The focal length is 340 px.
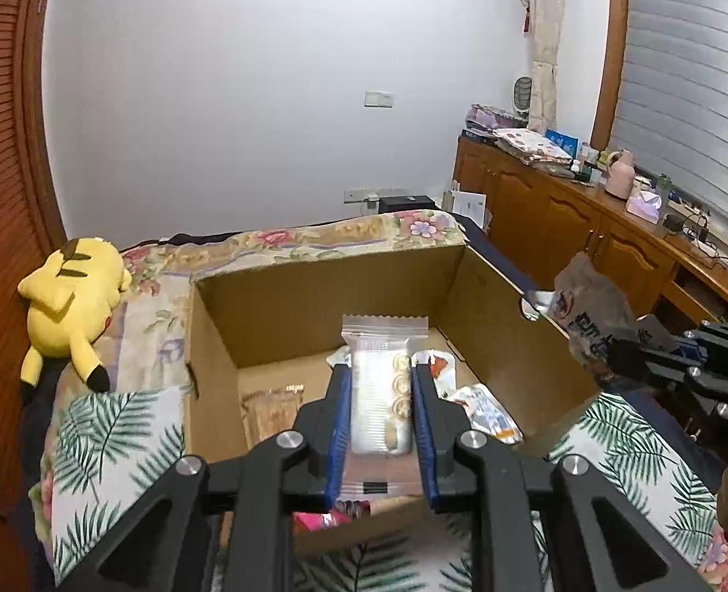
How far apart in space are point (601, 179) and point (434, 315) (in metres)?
1.569

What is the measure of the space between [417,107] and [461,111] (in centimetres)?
32.4

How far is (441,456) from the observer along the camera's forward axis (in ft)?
0.244

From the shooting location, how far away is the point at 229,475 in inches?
2.83

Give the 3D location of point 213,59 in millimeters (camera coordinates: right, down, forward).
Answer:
(-778, -1172, 1257)

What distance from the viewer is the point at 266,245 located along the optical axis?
43.94 inches

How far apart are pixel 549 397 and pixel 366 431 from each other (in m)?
0.242

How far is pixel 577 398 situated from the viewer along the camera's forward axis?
0.243 metres

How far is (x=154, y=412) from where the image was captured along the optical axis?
0.302 m

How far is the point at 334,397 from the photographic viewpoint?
0.102 metres

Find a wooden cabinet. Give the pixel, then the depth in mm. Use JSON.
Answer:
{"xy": [578, 219], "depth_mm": 1273}

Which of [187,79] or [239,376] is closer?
[239,376]

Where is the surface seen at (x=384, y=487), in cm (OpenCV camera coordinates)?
(0.7, 6.8, 10.7)

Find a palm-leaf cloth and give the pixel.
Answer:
(112, 445)

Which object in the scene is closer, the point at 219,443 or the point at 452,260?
the point at 219,443

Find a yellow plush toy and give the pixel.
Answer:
(71,307)

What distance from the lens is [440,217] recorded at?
1.337m

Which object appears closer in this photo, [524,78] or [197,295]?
[197,295]

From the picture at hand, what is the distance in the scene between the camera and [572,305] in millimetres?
136

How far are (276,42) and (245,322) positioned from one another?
5.491 ft

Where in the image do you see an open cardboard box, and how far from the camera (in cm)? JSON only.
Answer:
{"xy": [304, 307], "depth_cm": 35.2}
